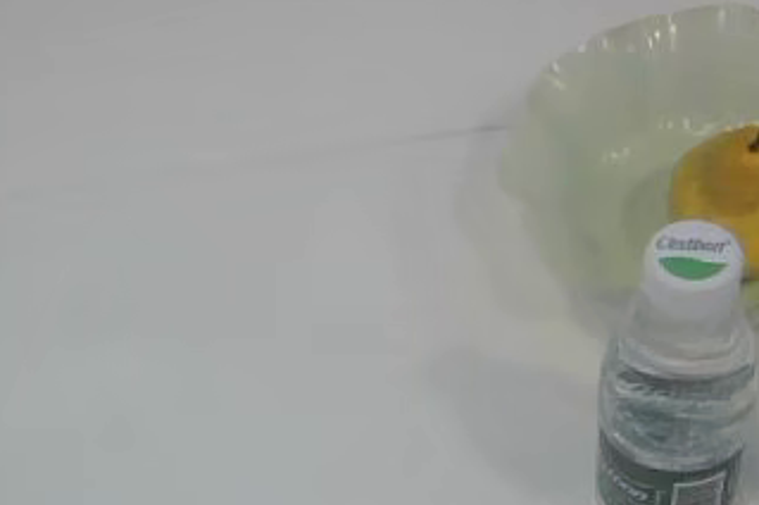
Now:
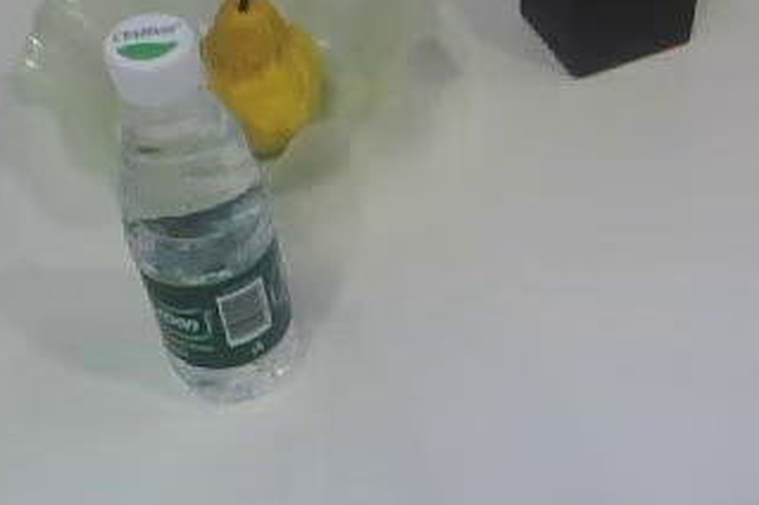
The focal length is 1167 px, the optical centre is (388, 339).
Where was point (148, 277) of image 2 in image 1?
[610, 442]
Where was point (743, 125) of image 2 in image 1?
out of view
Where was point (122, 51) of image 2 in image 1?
[665, 263]
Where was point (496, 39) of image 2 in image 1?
out of view
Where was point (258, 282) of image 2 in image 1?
[720, 475]
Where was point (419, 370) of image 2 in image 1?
out of view
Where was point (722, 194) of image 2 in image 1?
out of view
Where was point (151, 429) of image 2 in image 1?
out of view
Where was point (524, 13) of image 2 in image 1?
out of view
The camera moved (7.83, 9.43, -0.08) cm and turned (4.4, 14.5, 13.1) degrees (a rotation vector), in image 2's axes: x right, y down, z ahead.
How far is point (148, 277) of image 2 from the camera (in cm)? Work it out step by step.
In image 1: (610, 442)
Lens distortion: small
Corrected for the turn = (610, 442) rotated by (-4.4, -14.5, -13.1) degrees = (343, 511)
Parallax in y = 511 - 277 = 234 px
Pixels from centre = 511 - 339 = 172 px
Depth = (focal length * move down - pixels from centre * move ahead) / parallax = (1167 * 9.43 - 172 * (-0.08)) / 234 = (11004.81 - (-13.76)) / 234 = 11018.57 / 234 = 47.1 cm
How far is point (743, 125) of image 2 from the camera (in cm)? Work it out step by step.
In image 1: out of view, so can't triangulate
Depth ≈ 61.4 cm
